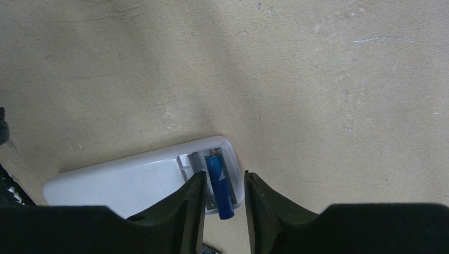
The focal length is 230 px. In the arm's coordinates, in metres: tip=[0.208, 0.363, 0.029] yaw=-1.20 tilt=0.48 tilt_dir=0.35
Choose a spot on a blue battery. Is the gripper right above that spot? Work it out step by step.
Blue battery: pixel (214, 162)
Going straight down, the gripper lands at: (225, 170)
Gap right in the picture ≈ -0.008 m
Gap up in the picture ≈ 0.008 m
Picture right, in the arm's axes = (cos(yaw), sin(yaw)) = (cos(-1.20), sin(-1.20)) = (0.362, -0.932)
Picture up, in the arm's axes = (-sin(yaw), cos(yaw)) = (0.932, 0.362)
Move = gap right * picture right + gap up * picture up = -0.008 * (0.362, -0.932) + 0.008 * (0.932, 0.362) = (0.005, 0.010) m
Target = tip + move = (0.208, 0.363) + (0.005, 0.010) = (0.213, 0.373) m
Distance to move = sqrt(0.005^2 + 0.010^2) = 0.011 m
Lined up (within 0.02 m)? 0.011 < 0.02, so yes
